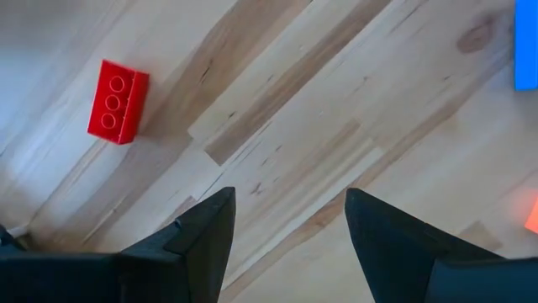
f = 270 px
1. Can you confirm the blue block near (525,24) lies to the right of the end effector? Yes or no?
yes
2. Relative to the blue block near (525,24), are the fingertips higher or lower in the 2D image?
lower
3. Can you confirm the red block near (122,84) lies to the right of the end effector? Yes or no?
no
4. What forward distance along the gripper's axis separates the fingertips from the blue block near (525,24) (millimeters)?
114 mm
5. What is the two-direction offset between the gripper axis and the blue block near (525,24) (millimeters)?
right: 169 mm and up: 76 mm
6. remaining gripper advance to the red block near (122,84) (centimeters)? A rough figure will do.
14 cm
